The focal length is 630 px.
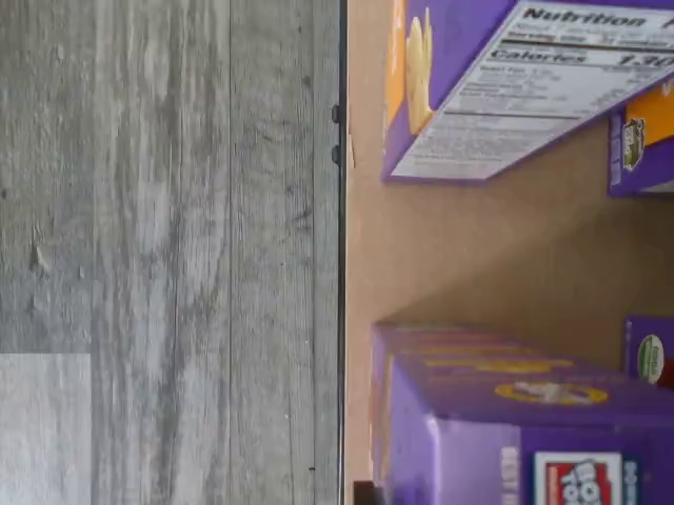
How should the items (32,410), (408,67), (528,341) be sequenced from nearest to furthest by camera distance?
(408,67) < (528,341) < (32,410)

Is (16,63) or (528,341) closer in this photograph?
(528,341)

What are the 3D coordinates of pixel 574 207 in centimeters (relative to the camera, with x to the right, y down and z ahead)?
(10.7, -2.6, 29.8)

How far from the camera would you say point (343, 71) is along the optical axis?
303 millimetres

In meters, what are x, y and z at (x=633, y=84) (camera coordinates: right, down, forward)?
(0.062, -0.039, 0.139)

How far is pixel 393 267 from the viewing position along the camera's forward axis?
29.6 cm

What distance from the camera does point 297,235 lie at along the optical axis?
36.1 cm

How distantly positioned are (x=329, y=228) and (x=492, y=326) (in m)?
0.113

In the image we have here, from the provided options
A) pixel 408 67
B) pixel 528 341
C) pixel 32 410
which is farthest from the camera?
pixel 32 410

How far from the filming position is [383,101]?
0.298 metres

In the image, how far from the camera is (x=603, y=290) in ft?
0.976

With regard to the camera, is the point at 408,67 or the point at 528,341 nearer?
the point at 408,67

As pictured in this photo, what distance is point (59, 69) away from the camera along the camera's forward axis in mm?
356

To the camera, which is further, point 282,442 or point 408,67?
point 282,442

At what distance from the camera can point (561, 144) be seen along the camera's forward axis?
297 mm

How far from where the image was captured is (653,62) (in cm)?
12.4

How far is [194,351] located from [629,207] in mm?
237

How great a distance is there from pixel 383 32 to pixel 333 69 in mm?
71

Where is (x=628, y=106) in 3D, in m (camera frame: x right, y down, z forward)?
(0.122, -0.068, 0.276)

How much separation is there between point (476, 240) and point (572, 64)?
173 mm

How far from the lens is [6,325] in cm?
35.2

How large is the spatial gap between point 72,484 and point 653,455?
1.097ft
